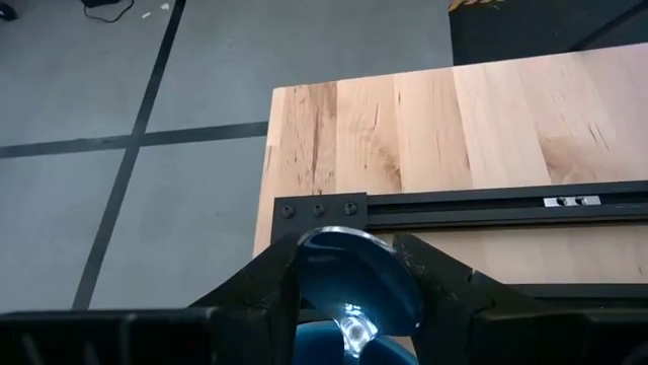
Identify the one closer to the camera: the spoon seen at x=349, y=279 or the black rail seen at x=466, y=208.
Closer: the spoon
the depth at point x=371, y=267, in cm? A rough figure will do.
It's roughly 9 cm from the lens.
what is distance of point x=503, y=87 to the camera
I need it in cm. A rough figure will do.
Roughly 24 cm from the viewpoint.
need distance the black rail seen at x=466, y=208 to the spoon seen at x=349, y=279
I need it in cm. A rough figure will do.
About 13 cm apart.
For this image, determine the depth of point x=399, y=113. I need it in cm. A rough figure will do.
25 cm or so.
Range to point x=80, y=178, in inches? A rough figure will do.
Roughly 57 in from the viewpoint.
